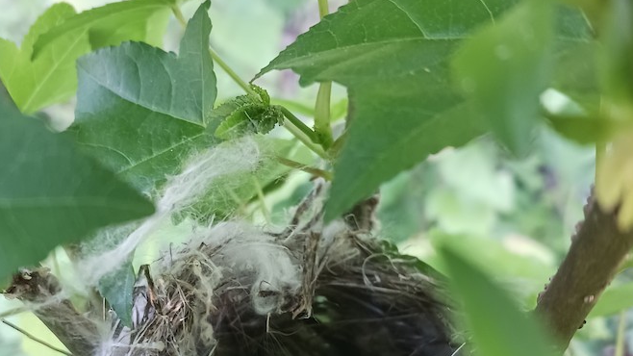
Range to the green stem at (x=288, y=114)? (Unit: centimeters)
17.2
